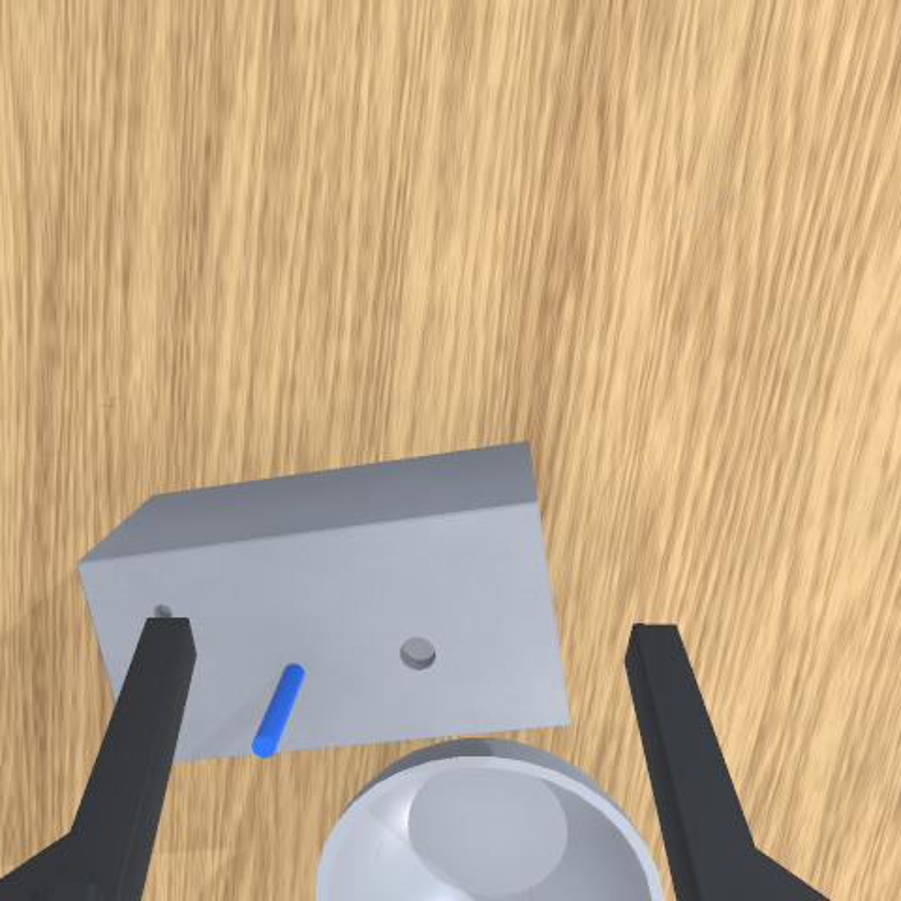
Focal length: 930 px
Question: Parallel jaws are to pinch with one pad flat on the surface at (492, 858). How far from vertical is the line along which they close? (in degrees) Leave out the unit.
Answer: 0

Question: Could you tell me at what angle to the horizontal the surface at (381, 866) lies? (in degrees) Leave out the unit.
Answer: 50

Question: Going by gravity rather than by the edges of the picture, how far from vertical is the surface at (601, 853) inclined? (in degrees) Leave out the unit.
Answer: 39

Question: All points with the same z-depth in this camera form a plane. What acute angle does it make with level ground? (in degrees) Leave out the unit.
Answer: 16

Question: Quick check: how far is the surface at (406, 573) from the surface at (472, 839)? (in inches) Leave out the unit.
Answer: 4

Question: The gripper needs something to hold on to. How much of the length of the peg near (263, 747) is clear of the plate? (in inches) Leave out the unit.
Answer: 1

